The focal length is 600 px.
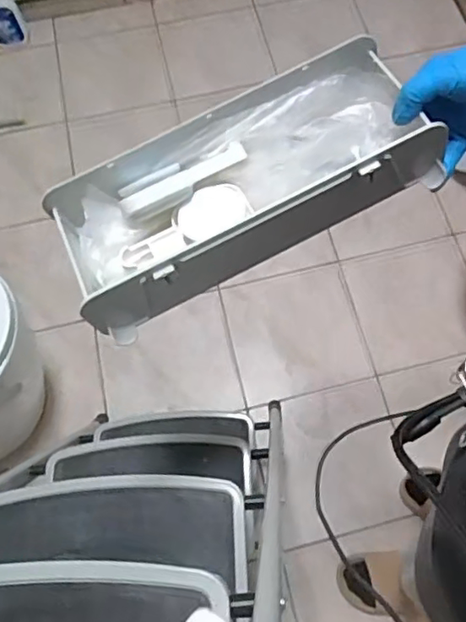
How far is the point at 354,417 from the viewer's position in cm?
129.6

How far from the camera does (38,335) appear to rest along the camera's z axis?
1378 millimetres

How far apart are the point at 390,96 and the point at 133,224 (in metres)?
0.244

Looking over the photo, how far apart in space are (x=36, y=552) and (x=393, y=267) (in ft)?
3.491

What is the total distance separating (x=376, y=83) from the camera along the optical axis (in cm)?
49.5

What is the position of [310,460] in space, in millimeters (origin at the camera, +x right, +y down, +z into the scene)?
(170, 316, 1272)

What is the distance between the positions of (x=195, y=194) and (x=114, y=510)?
36.4 cm

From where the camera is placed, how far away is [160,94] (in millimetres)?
1744

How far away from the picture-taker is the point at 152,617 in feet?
1.395

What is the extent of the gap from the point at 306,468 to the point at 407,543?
0.254 m

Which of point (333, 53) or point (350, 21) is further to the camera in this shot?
point (350, 21)

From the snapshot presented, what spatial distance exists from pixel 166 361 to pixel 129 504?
711 millimetres

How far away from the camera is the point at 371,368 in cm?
135.8

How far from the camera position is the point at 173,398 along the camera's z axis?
132.6 centimetres

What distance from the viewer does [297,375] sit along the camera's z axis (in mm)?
1358

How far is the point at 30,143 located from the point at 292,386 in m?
0.876

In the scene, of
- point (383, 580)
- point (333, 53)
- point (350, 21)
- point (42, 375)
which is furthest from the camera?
point (350, 21)

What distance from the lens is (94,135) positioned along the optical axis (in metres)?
1.529

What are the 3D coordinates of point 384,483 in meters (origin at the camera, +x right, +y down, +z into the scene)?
(0.368, 0.411, 1.417)

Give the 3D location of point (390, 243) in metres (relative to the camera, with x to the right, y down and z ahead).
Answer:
(0.398, -0.170, 1.459)

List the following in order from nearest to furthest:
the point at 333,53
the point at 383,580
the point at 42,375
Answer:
the point at 333,53 < the point at 383,580 < the point at 42,375

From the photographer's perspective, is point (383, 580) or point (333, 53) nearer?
point (333, 53)

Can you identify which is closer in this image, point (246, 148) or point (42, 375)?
point (246, 148)
